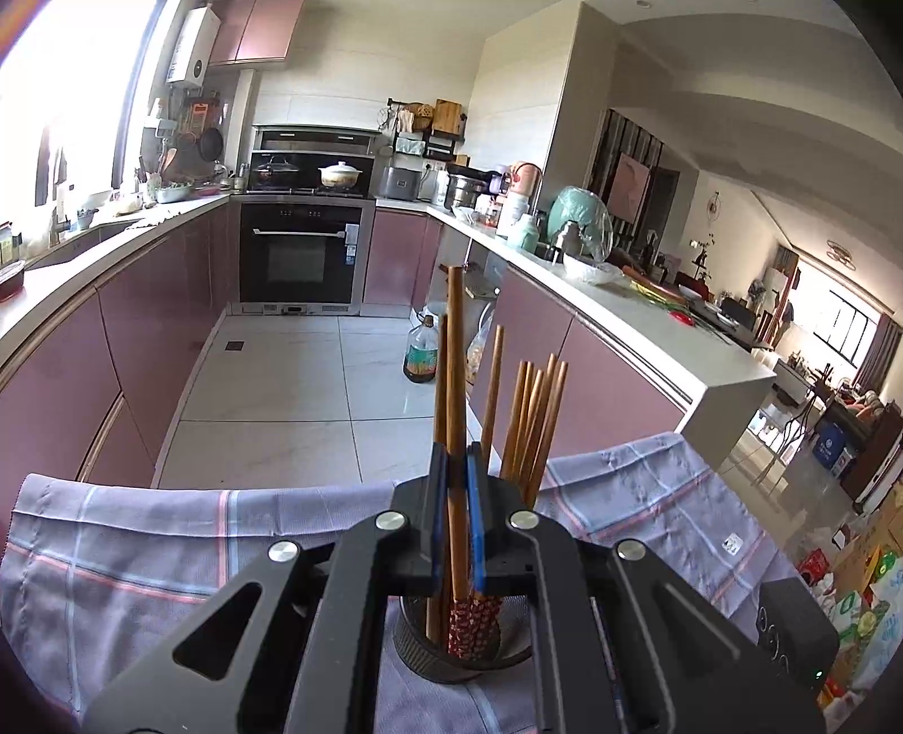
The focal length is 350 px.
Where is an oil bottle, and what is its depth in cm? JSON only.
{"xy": [422, 353], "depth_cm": 171.2}
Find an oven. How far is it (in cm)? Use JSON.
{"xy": [302, 254], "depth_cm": 193.9}
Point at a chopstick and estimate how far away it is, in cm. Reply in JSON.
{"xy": [456, 367], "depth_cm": 12.3}
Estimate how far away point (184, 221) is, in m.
1.01
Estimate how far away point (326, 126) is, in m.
1.89
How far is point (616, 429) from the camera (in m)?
0.74
